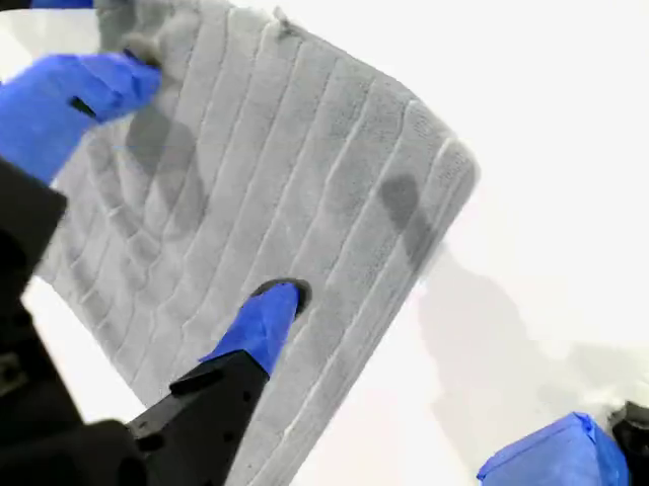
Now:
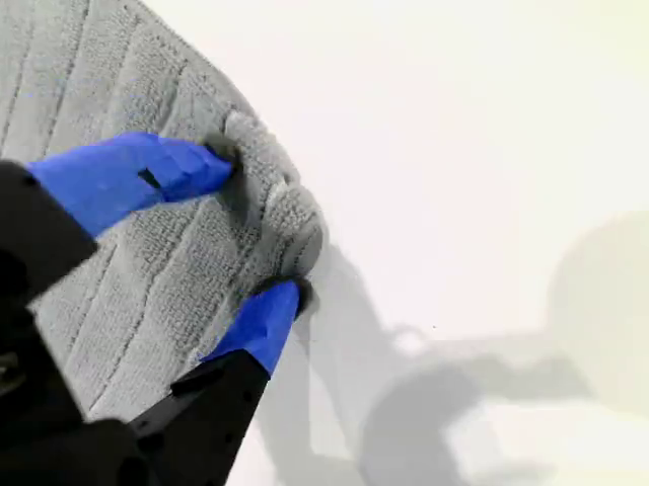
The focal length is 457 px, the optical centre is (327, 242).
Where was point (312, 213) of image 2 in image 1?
[471, 167]
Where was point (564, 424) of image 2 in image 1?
out of view
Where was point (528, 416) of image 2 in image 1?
out of view
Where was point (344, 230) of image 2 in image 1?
[496, 175]
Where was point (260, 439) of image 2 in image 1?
[435, 354]
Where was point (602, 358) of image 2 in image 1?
out of view
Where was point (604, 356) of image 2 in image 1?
out of view
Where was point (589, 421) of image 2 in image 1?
out of view
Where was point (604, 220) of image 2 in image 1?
out of view
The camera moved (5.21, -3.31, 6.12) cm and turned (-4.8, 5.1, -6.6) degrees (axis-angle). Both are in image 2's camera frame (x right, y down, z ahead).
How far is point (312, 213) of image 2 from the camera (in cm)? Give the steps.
Match in image 1: (471, 167)
Lens distortion: small
Corrected for the turn = (471, 167) rotated by (4.8, -5.1, 6.6) degrees = (439, 144)
Disparity in x = 439 − 312 = 127 px
Pixels from centre = 439 − 327 = 112 px
Depth = (focal length × move right − pixels from centre × move ahead) / disparity = (457 × 5.21 − 112 × 6.12) / 127 = (2380.97 − 685.44) / 127 = 1695.53 / 127 = 13.4 cm
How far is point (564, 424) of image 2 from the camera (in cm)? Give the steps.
Match in image 1: out of view, so can't triangulate
Depth ≈ 11.8 cm
